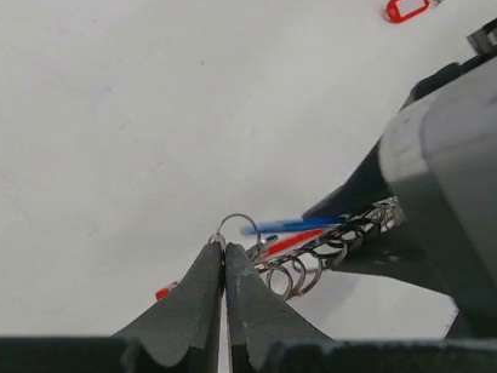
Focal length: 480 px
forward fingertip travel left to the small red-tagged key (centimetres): 31.8
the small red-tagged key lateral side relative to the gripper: right
